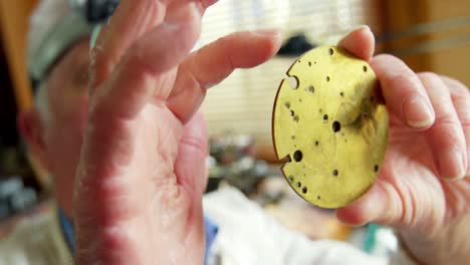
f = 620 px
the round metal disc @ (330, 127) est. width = 7.4 centimetres
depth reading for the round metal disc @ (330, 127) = 28.9 centimetres
